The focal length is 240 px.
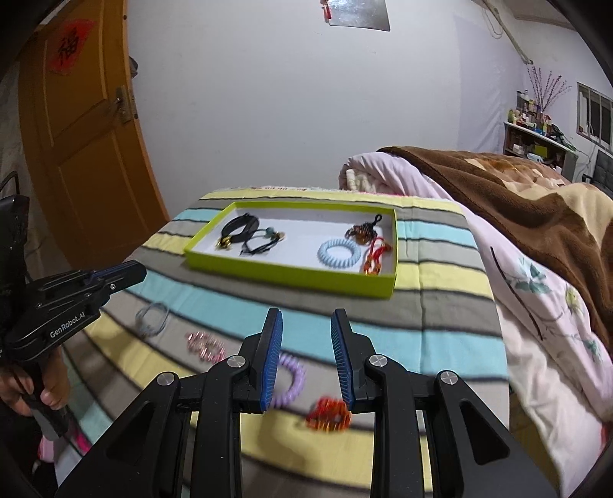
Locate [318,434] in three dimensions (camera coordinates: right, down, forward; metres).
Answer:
(0.010, 0.135, 0.143)

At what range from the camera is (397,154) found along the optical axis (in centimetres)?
64.7

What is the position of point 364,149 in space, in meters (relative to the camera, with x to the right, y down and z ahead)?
(0.371, -0.673, 1.332)

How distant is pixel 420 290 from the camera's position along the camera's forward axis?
241mm

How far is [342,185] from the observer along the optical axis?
81.3 centimetres

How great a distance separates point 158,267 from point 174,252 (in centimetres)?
4.1

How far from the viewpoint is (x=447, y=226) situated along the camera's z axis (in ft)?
1.083

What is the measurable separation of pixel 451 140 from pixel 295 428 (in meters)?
1.921

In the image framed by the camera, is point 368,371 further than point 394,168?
No

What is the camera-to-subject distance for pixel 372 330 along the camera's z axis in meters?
0.214

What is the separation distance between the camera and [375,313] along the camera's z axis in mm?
229

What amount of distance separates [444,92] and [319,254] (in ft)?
5.546

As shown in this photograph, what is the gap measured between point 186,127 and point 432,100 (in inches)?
61.34

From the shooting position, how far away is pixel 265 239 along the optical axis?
354mm

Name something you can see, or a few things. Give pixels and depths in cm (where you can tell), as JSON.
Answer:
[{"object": "striped blanket", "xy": [441, 345], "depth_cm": 18.5}, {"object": "red-orange beaded ornament", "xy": [328, 414], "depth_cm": 14.7}, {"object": "pink beaded bracelet", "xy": [205, 347]}, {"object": "lilac spiral hair tie", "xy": [288, 379]}]

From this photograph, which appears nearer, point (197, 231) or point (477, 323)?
point (477, 323)

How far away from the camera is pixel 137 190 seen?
884 mm

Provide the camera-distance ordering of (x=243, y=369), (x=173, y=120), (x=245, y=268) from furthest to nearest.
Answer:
(x=173, y=120) > (x=245, y=268) > (x=243, y=369)
